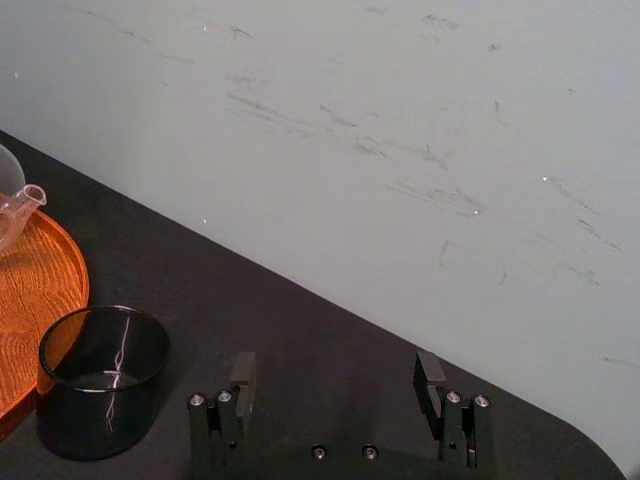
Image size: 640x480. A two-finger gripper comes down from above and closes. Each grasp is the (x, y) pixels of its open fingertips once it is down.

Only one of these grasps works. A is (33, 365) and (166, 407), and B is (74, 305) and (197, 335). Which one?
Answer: A

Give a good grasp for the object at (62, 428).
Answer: [[13, 380], [180, 378]]

